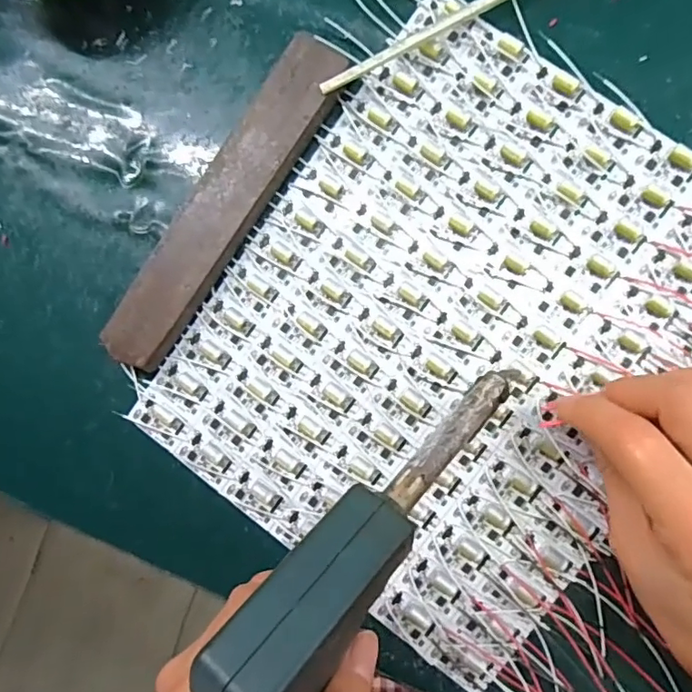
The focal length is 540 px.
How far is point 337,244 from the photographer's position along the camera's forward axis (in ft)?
0.987

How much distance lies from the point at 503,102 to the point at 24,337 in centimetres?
30.1

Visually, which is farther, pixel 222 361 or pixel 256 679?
pixel 222 361

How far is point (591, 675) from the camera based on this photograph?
270mm

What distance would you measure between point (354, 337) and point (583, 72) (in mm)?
180

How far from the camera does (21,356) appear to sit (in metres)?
0.313

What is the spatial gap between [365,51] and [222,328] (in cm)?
17.2

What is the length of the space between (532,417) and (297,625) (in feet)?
0.576

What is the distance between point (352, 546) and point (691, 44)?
0.303 meters

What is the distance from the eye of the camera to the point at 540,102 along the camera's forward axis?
11.54 inches

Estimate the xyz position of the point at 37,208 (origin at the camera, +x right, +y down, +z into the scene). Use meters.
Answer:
(-0.184, -0.082, 0.320)

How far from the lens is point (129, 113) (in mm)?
319

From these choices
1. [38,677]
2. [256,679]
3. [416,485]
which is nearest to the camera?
[256,679]

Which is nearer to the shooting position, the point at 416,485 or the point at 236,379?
the point at 416,485

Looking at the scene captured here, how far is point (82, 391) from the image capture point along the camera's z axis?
31.1cm

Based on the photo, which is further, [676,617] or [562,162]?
[562,162]

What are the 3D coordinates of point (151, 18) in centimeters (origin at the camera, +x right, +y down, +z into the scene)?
(-11.5, -19.2, 32.1)

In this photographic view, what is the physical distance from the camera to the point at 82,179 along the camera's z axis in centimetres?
31.9

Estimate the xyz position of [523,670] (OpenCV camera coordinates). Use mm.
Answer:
(89, 164, 273)

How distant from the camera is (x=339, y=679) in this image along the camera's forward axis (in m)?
0.204

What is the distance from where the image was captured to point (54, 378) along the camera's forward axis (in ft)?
1.022

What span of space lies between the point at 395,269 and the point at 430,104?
0.090m

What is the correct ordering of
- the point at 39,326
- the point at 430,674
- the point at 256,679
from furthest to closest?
the point at 39,326, the point at 430,674, the point at 256,679
